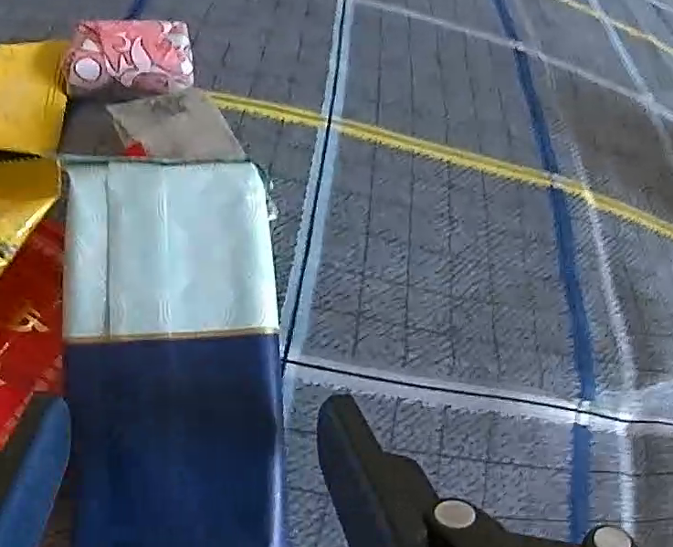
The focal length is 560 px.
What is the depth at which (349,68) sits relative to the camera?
0.253 meters

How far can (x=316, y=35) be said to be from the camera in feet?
0.861

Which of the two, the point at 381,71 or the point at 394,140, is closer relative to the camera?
the point at 394,140

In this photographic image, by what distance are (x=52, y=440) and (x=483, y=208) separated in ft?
0.594

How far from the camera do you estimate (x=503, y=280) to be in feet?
0.669

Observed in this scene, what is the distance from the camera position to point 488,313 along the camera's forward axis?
0.637 ft

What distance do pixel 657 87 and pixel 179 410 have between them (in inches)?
14.88

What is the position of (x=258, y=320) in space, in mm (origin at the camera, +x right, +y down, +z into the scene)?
(-19, 11, 135)

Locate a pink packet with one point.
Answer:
(133,57)

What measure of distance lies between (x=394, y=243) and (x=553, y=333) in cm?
6.9

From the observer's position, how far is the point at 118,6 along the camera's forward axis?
0.806 feet

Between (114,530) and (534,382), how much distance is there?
13.9 centimetres

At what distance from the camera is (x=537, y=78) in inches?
11.43

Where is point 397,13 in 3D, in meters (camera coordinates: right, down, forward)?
(0.041, -0.144, 0.293)

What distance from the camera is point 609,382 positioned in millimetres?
191

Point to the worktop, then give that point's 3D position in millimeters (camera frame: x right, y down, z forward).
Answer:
[476, 135], at (66, -61, 247)

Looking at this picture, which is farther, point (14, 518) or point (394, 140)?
point (394, 140)

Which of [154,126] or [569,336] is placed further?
[569,336]

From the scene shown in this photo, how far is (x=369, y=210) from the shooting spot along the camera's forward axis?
0.679 feet

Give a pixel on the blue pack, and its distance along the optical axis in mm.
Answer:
(174, 354), 128 mm
